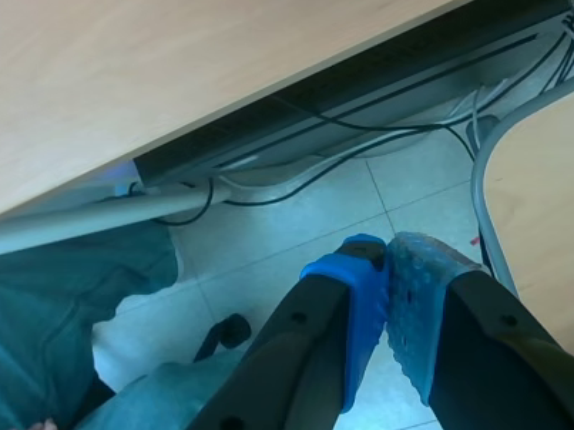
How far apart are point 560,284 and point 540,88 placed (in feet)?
2.358

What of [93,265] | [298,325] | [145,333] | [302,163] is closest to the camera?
[298,325]

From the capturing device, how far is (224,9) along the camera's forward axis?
0.418 meters

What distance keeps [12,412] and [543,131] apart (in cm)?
79.3

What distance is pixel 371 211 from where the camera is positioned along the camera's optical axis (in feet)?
3.707

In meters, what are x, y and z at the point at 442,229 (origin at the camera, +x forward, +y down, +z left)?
(1.096, 0.030, -0.310)

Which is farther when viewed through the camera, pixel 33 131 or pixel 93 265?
pixel 93 265

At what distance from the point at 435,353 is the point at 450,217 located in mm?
1025

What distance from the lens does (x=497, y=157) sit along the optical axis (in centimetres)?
35.6

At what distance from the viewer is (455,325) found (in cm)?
9.7

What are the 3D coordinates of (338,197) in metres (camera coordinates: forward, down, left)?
(1.145, -0.035, -0.106)

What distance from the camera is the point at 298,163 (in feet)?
3.775

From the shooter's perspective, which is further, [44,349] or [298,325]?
[44,349]

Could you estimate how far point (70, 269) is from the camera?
3.124 feet

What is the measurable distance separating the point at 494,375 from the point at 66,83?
452 mm

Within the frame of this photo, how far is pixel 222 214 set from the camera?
48.43 inches

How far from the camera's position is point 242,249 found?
4.018 ft

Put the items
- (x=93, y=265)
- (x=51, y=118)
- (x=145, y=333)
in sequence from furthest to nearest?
(x=145, y=333) → (x=93, y=265) → (x=51, y=118)

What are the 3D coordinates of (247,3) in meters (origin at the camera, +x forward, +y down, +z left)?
(0.412, -0.152, 0.028)

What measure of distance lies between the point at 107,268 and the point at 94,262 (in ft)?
0.103

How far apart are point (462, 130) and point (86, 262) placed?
0.713 meters

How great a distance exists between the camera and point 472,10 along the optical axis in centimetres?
49.9

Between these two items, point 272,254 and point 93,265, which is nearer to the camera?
point 93,265
